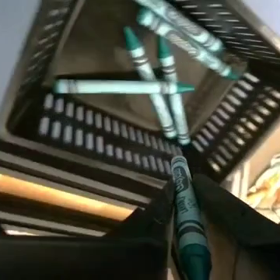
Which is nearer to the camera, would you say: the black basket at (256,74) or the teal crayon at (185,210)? the teal crayon
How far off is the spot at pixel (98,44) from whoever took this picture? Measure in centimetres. 16cm
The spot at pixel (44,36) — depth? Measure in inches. 5in
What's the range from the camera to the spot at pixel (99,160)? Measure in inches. 6in
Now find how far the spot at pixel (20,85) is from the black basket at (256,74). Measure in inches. 6in
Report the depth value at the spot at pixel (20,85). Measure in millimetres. 113mm
